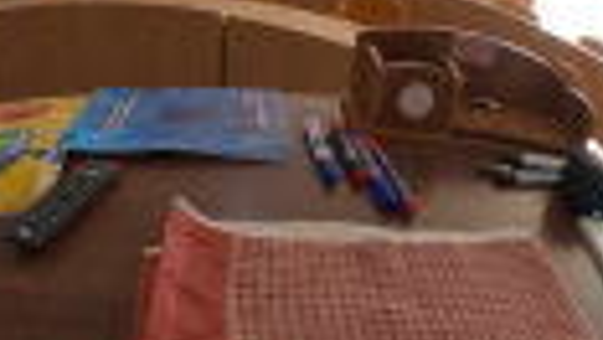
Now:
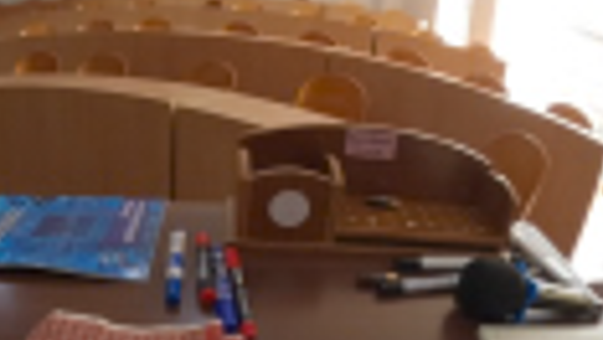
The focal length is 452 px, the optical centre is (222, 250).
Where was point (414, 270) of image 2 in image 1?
[520, 165]
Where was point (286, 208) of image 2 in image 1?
[413, 100]
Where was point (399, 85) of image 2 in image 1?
[437, 4]
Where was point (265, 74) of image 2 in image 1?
out of view
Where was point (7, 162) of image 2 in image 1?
[41, 81]
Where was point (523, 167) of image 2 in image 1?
hidden
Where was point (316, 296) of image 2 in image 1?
[450, 181]
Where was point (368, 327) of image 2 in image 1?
[499, 210]
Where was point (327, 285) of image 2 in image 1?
[455, 173]
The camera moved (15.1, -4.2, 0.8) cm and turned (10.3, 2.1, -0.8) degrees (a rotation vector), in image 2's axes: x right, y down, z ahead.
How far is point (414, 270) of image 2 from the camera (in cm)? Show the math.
Same point in image 1: (520, 165)
Lens distortion: too large to triangulate
Depth by eye ~ 53.9 cm
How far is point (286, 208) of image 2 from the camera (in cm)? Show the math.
Same point in image 1: (413, 100)
Lens distortion: too large to triangulate
Depth by eye ~ 55.1 cm
